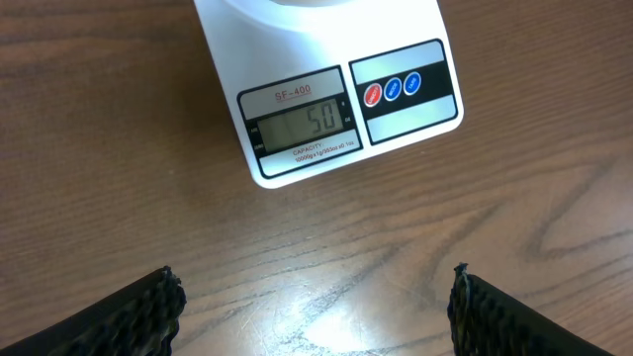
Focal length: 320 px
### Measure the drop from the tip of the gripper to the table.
12.2 cm

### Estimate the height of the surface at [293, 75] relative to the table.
2.1 cm

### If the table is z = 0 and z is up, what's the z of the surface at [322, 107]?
1.8 cm

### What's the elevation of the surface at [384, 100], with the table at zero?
1.8 cm

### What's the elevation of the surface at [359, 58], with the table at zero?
2.1 cm

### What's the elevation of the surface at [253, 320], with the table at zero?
0.0 cm

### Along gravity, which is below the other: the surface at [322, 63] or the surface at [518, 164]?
the surface at [518, 164]

